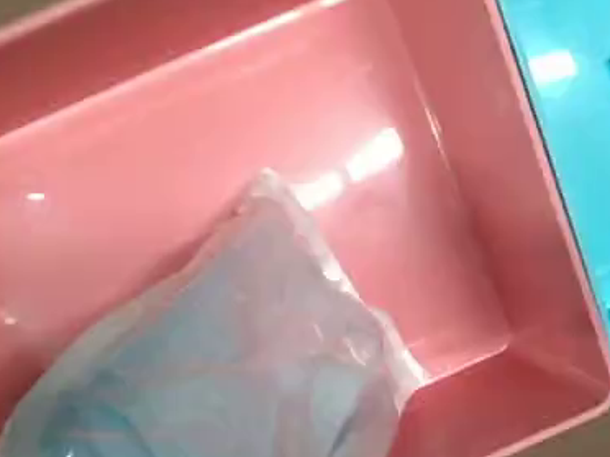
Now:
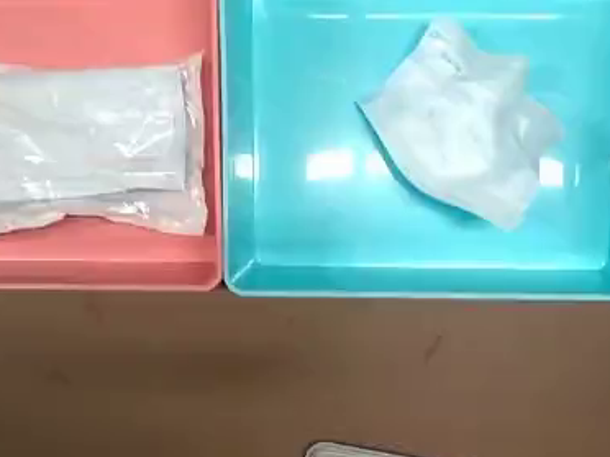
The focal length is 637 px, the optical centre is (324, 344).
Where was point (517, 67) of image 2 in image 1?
out of view
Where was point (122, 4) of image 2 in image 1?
[248, 64]
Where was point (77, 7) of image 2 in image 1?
[189, 95]
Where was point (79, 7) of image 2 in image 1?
[191, 94]
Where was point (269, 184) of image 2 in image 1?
hidden
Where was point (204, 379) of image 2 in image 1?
out of view
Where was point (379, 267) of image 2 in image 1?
out of view
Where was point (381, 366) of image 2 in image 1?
out of view
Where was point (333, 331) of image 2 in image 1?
out of view
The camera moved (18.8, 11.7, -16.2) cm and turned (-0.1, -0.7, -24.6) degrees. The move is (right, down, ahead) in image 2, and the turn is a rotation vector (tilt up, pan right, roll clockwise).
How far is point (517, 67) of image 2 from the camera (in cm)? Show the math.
Match in image 1: out of view, so can't triangulate
Estimated depth: about 46.9 cm
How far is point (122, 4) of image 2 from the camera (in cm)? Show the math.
Match in image 1: (248, 64)
Lens distortion: small
With the camera's turn undone = (248, 64) rotated by (0.1, 0.7, 24.6) degrees = (379, 58)
Parallax in x = 379 - 122 = 257 px
Pixels from centre = 379 - 324 = 55 px
Depth = (focal length * move right - pixels from centre * move ahead) / parallax = (637 * 18.8 - 55 * (-16.2)) / 257 = (11975.6 - (-891)) / 257 = 12866.6 / 257 = 50.1 cm
